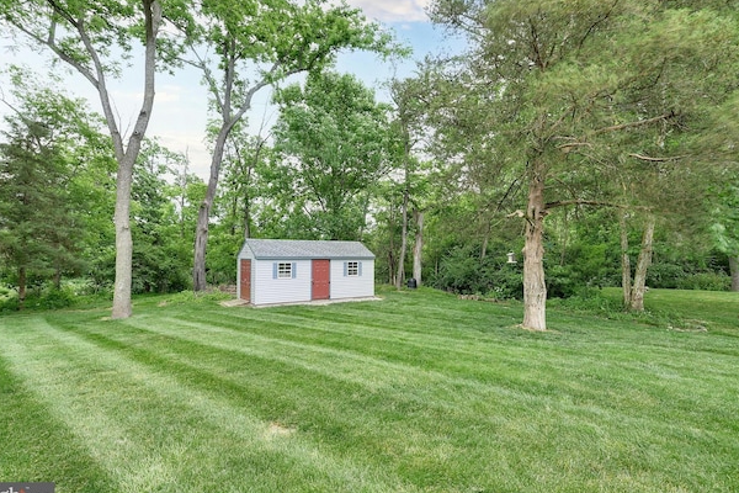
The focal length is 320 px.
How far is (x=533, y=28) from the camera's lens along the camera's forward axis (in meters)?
5.96

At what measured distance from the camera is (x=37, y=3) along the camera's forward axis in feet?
31.6

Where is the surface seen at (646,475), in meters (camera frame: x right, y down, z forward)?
(2.07, 1.71, 2.48)

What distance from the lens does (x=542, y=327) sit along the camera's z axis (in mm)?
7731

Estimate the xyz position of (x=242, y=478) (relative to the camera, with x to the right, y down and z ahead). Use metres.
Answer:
(-0.95, 1.71, 2.38)

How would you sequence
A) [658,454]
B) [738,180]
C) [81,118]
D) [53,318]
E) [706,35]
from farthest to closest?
[81,118] > [53,318] > [738,180] > [706,35] > [658,454]

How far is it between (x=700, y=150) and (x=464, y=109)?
3.82m

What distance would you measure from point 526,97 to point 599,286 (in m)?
12.5

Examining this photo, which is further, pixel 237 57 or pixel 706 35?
pixel 237 57

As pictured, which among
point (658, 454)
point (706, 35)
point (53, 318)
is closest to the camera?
point (658, 454)

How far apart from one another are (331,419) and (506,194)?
22.3 feet

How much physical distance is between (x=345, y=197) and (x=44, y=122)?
13.5m

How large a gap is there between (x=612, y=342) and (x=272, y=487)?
7.15 m

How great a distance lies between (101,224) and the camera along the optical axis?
1563cm

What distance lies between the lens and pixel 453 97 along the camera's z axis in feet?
22.1

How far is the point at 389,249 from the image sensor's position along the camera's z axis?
21703mm

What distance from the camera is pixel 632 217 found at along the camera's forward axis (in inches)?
289

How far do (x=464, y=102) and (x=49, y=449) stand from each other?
777 centimetres

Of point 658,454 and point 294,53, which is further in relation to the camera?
point 294,53

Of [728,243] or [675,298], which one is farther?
[675,298]

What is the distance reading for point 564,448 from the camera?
2808 millimetres

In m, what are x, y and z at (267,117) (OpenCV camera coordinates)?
(-6.23, -7.86, 19.70)

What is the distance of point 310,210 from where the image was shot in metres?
19.9
